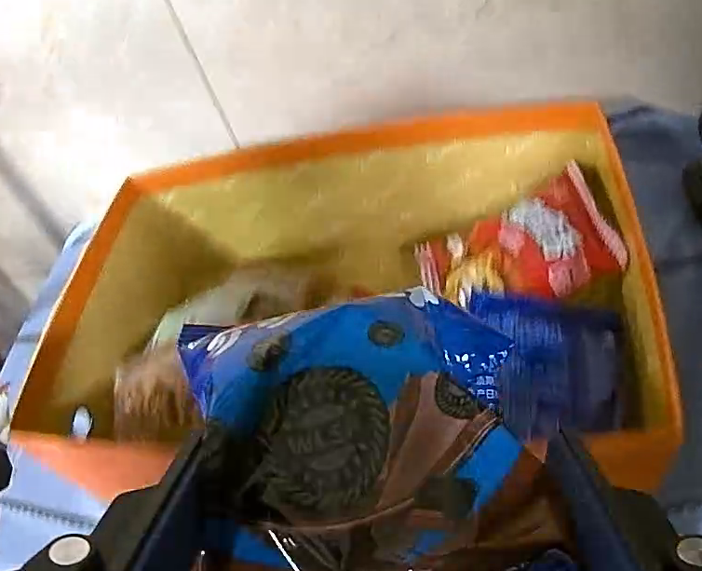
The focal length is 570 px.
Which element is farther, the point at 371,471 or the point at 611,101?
the point at 611,101

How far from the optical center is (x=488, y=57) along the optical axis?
36.9cm

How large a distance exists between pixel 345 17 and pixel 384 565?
36.4 centimetres

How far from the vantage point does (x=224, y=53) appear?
406mm

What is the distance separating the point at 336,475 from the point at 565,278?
0.206 m

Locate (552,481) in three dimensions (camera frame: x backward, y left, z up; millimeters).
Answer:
(-98, -37, -37)

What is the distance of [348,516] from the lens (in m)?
0.096

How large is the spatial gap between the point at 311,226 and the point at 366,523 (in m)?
0.305

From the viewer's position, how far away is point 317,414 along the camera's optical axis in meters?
0.107

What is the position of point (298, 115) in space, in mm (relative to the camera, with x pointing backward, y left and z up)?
(-434, 42, 132)

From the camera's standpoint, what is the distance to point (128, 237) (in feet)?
1.257

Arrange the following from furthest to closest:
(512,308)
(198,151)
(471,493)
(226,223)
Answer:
(198,151), (226,223), (512,308), (471,493)

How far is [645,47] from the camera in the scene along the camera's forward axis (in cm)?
33.4

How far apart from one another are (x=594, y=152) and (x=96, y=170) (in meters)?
0.445

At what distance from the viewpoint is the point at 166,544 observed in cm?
8.3

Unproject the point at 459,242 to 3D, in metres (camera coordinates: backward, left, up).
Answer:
(-0.331, -0.063, 0.025)

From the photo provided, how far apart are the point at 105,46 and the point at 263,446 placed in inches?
16.78

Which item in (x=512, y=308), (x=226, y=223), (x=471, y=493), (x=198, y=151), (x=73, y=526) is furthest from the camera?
(x=198, y=151)

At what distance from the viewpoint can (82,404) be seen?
1.056 ft

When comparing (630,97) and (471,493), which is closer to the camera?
(471,493)

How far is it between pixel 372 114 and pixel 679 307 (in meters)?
0.258

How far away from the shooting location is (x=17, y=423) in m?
0.269
